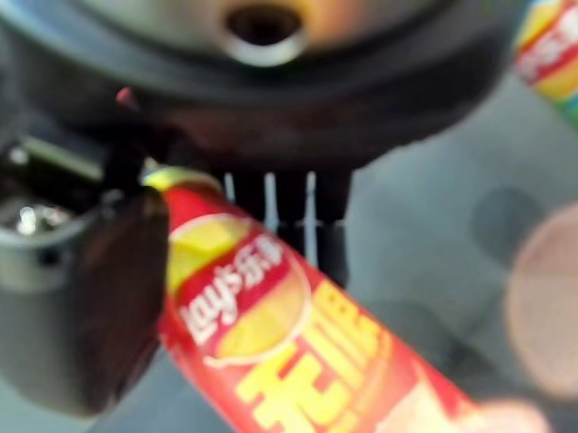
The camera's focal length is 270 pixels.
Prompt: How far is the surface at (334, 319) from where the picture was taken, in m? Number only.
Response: 0.077

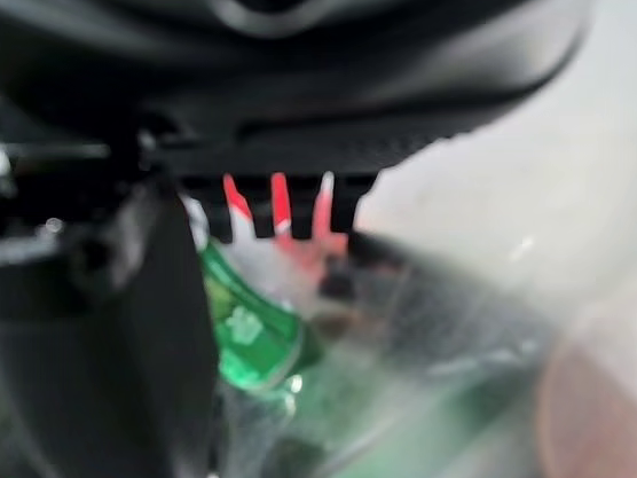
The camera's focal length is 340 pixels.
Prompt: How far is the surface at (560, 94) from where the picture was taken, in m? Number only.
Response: 0.145

